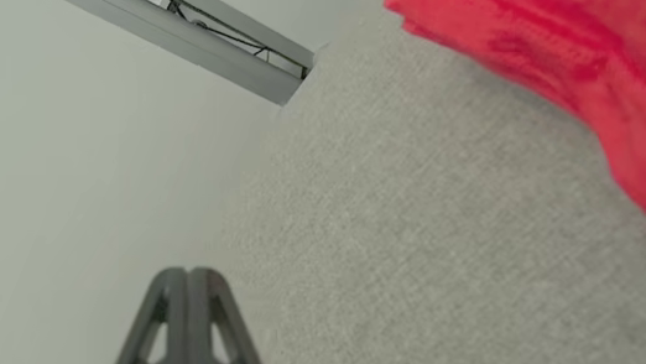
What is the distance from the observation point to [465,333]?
0.607 ft

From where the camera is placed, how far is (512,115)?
21.1 centimetres

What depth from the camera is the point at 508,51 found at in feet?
0.586

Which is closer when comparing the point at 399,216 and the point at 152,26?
the point at 399,216

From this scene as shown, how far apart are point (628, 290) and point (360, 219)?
115mm

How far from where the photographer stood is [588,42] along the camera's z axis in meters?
0.163

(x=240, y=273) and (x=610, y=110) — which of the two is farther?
(x=240, y=273)

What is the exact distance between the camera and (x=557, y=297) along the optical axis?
6.61 inches

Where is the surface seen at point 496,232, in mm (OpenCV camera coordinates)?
(50, 15, 193)

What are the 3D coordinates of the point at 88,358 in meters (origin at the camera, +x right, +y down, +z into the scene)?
(-0.362, 0.274, 0.884)

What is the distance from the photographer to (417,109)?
257 millimetres

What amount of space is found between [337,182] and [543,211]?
11.5 centimetres

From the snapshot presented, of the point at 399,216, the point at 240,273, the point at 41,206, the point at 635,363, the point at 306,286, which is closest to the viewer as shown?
the point at 635,363

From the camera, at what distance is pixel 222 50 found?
2.238 feet

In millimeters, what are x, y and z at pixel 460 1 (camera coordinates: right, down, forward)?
(37, -50, 189)

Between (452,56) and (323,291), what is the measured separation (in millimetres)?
104

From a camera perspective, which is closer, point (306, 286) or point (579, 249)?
point (579, 249)

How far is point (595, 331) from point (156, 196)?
2.155 feet

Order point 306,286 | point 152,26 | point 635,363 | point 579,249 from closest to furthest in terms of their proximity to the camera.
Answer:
point 635,363 < point 579,249 < point 306,286 < point 152,26

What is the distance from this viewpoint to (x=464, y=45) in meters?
0.185

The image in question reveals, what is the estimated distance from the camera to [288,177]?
1.112 feet

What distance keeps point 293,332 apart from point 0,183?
1.937 feet

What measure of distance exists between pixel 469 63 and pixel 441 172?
44 mm
